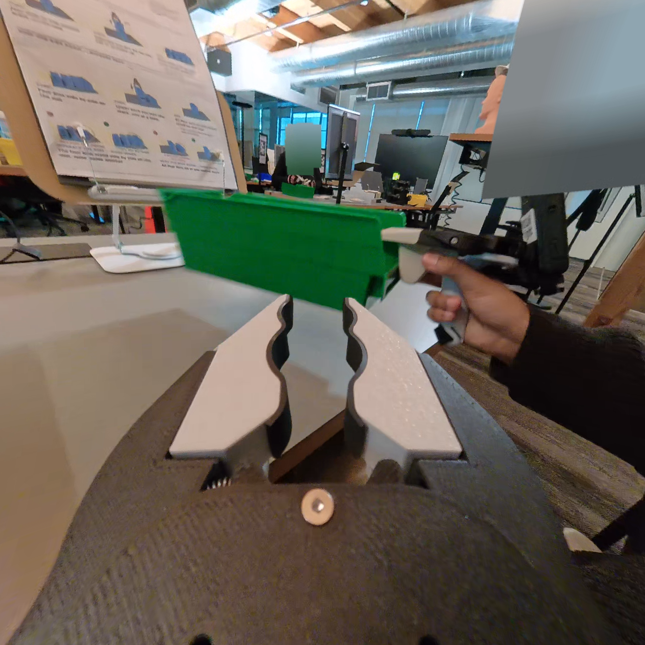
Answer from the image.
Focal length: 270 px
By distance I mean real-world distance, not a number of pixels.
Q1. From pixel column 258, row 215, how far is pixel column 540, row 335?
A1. about 29 cm

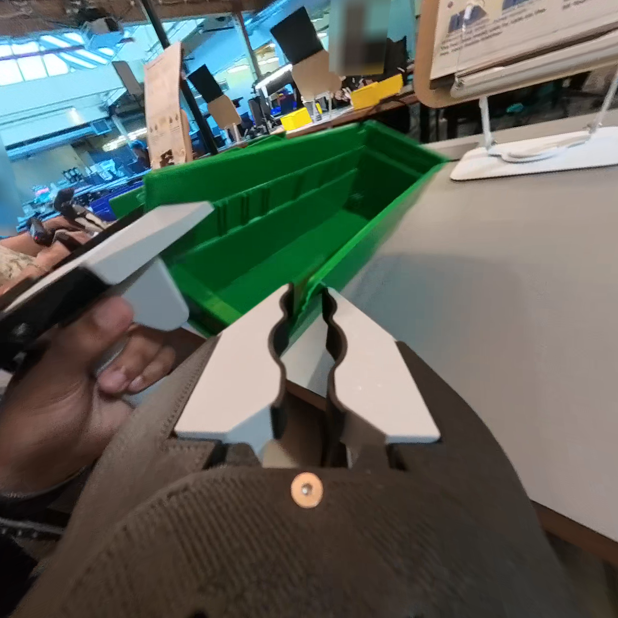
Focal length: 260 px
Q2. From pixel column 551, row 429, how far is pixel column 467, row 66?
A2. about 47 cm

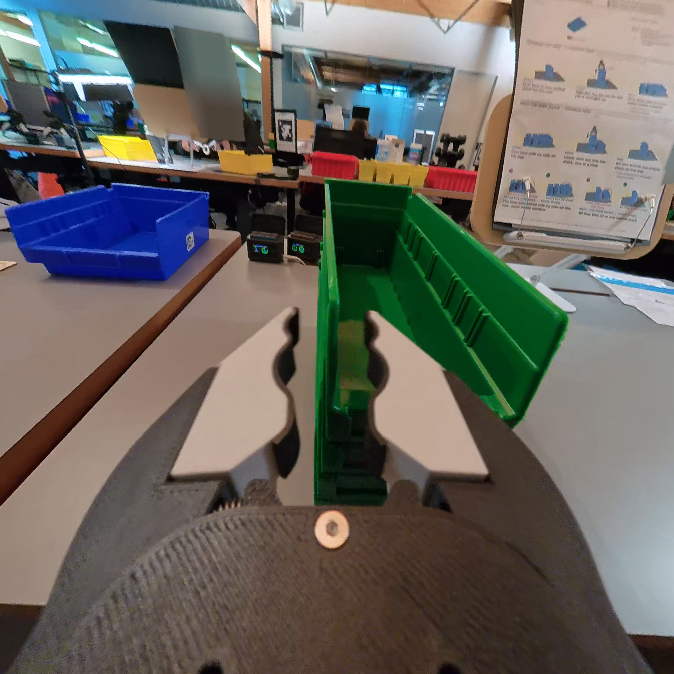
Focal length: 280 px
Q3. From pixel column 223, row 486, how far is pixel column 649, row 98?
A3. about 80 cm

